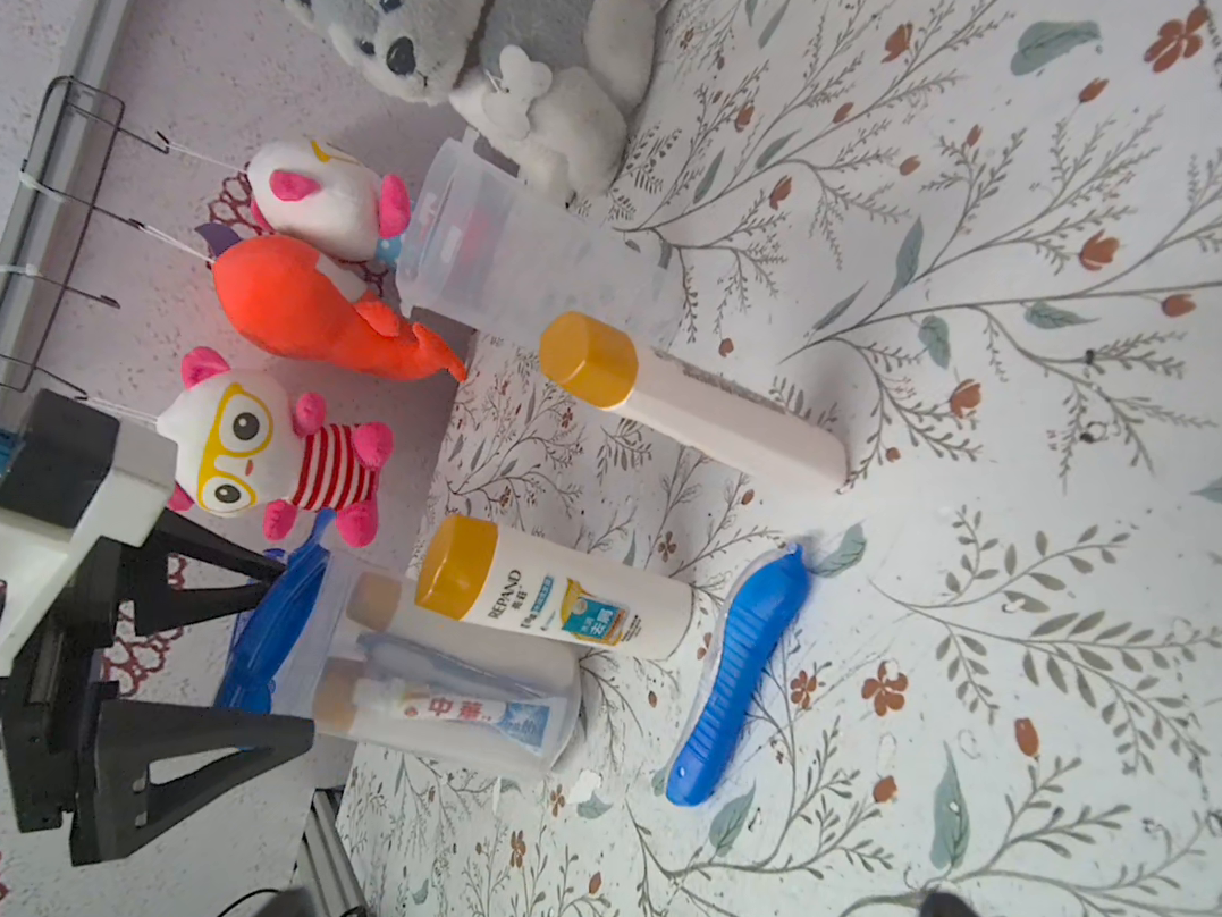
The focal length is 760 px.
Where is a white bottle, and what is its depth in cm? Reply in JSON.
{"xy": [621, 376], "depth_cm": 23.7}
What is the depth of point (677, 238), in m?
0.450
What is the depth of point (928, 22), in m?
0.318
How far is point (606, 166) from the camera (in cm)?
54.0
